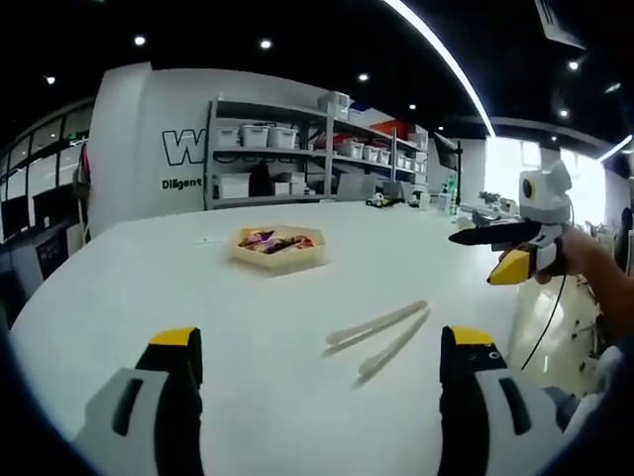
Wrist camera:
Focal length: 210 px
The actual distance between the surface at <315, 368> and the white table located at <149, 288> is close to 27.6 cm.
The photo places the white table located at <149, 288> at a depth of 23.5 cm.
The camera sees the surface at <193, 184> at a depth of 216.9 cm.
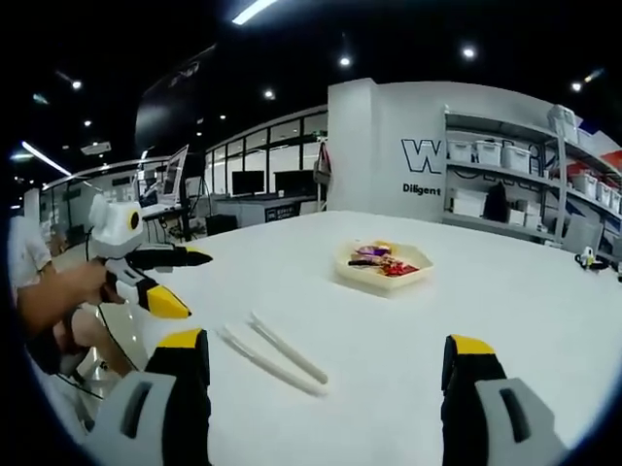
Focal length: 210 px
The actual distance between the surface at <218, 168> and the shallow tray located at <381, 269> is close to 607.6 cm.
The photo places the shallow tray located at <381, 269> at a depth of 35.4 cm.
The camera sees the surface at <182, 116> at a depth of 295.5 cm.
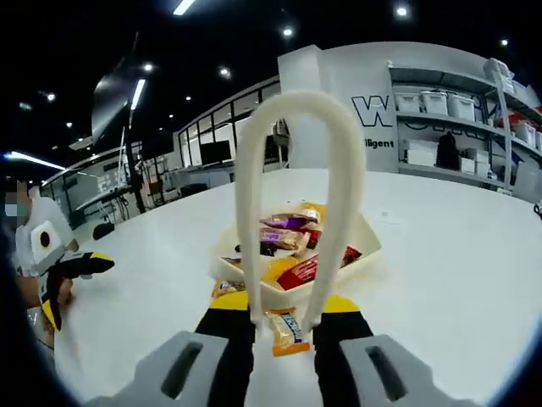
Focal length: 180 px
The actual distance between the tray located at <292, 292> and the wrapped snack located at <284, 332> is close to 3.4 cm.
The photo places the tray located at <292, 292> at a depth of 13.1 cm.
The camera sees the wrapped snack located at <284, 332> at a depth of 11.6 cm.
